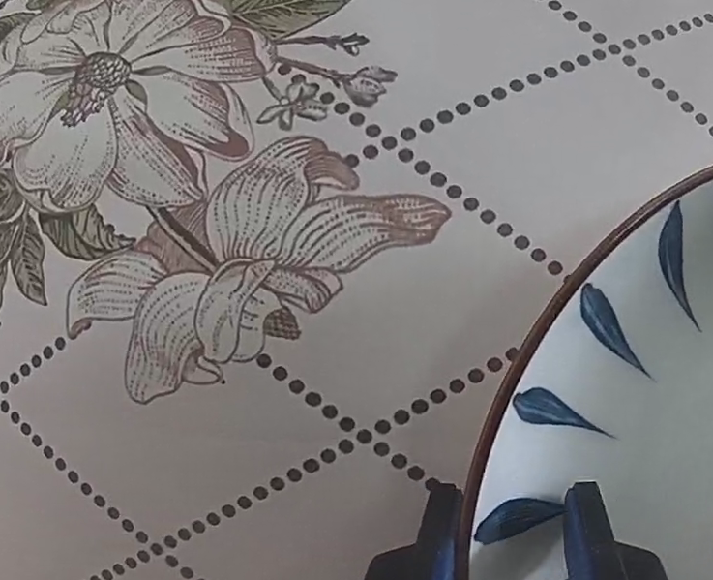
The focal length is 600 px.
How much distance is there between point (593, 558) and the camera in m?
0.082

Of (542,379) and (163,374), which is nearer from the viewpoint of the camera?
(542,379)

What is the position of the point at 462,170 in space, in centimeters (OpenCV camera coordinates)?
(2.4, -2.8, 13.5)

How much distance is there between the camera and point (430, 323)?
0.133 m

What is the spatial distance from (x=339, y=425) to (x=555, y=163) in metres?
0.080

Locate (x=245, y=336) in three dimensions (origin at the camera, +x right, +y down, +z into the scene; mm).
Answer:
(-26, 10, 137)

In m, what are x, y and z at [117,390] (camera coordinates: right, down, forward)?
(-0.061, 0.023, 0.139)

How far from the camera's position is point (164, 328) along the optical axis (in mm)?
139

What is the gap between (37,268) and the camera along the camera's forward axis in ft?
0.473

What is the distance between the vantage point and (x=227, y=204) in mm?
139

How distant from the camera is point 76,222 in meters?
0.144

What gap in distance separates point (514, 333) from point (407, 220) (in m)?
0.036

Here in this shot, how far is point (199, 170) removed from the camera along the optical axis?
0.141 m

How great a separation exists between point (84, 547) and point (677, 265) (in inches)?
6.42

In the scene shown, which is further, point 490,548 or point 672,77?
point 672,77

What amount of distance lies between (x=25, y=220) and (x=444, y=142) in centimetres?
11.4

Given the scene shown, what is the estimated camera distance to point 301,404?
13.4 centimetres

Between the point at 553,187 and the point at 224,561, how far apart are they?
0.121 m

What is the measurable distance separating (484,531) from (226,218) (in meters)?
0.090

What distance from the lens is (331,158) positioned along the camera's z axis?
0.450 feet
